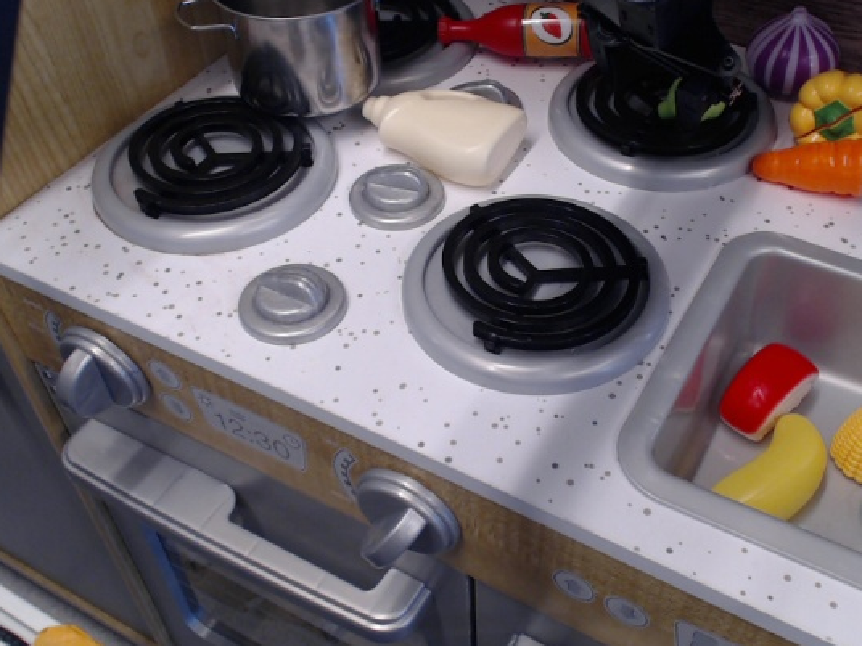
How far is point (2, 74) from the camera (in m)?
0.165
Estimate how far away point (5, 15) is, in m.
0.161
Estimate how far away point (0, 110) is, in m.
0.167
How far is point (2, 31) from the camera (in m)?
0.162
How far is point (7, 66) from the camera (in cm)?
16.5
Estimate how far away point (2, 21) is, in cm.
16.1
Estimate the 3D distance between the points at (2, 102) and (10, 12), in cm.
1.5
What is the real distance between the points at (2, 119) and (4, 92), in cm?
0.5
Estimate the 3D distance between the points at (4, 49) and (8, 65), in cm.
0.3
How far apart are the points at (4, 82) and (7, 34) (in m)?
0.008
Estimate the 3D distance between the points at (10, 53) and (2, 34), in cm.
0.4
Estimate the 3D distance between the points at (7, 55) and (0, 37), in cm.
0.3
